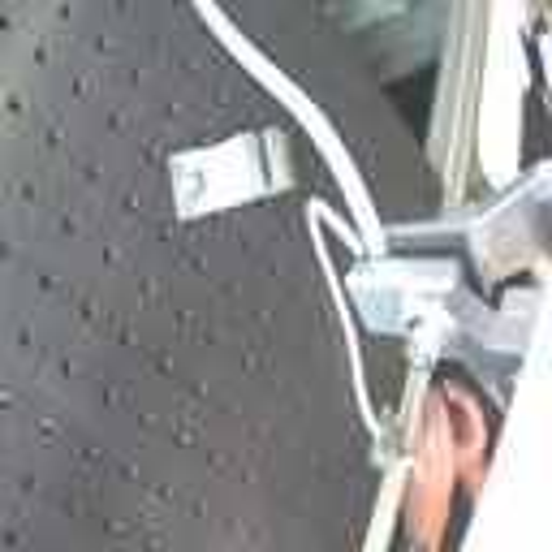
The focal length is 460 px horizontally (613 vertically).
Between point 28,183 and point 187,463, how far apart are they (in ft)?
0.478

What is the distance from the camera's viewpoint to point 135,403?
23.8cm

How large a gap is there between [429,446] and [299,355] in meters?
0.313

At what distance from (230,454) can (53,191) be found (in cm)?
15.4

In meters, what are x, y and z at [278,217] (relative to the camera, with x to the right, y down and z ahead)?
(0.003, -0.030, 0.298)

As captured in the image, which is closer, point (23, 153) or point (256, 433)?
point (23, 153)

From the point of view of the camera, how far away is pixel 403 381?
0.378 m

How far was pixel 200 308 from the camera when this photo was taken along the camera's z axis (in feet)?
0.862

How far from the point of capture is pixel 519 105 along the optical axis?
1.944 ft

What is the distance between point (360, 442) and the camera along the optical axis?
1.129 feet

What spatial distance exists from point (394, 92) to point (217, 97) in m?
0.648

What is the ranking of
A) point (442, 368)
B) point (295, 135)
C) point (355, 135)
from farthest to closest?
point (442, 368) > point (355, 135) > point (295, 135)

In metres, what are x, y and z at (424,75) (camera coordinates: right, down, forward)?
(0.279, -0.282, 0.785)

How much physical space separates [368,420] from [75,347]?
22.2cm

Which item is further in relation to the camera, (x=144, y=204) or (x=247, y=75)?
(x=247, y=75)

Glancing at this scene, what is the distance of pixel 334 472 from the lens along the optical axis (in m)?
0.328

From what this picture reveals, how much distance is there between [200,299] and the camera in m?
0.263

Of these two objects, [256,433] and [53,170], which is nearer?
[53,170]

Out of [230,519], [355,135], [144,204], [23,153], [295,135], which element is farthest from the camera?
[355,135]

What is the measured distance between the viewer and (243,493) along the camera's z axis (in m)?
0.279

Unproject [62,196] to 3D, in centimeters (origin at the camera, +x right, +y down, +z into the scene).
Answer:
(-10.7, -3.2, 21.5)

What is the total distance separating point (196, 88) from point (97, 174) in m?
0.072

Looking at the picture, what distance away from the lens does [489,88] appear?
53.4 cm
